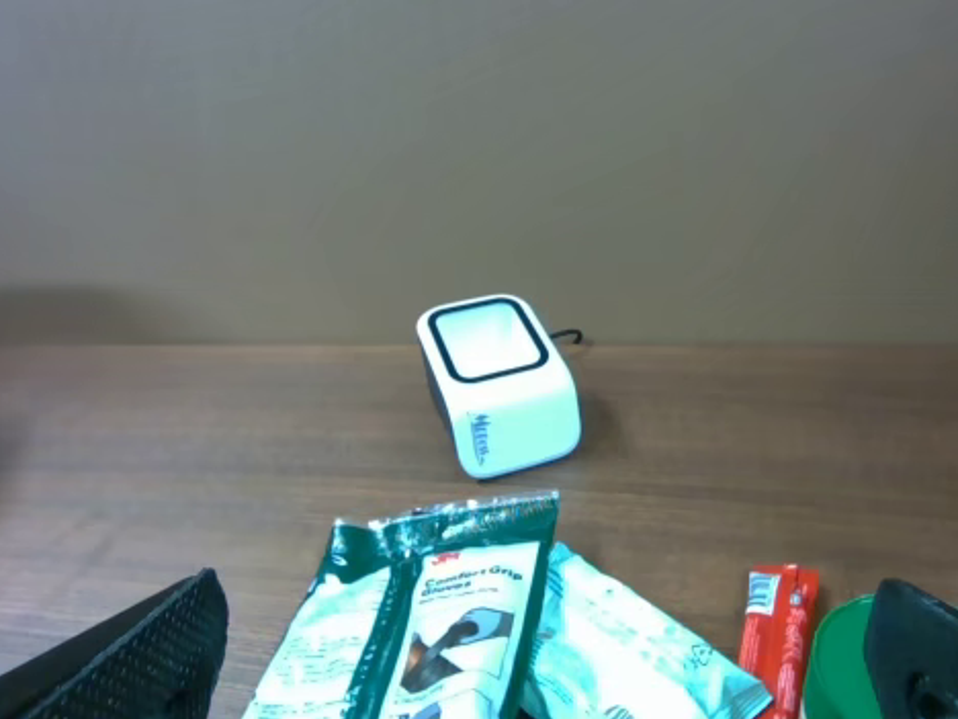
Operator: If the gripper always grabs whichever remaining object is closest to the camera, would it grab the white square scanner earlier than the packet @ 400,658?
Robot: no
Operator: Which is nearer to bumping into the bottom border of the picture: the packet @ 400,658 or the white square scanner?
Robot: the packet
